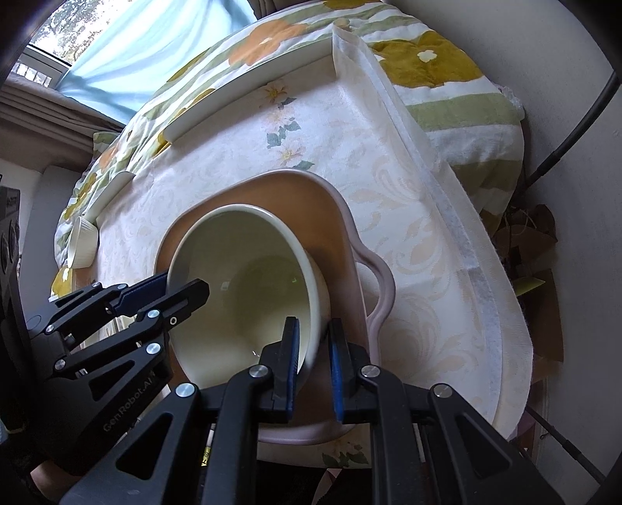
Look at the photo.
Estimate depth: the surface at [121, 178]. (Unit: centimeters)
30.5 centimeters
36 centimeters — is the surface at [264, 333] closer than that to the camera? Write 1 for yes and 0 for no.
1
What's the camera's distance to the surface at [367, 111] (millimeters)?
175 millimeters
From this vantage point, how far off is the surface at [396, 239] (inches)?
6.3 inches
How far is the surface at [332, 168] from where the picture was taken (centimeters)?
18.5 centimeters
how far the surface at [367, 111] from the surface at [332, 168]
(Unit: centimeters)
6.6 centimeters
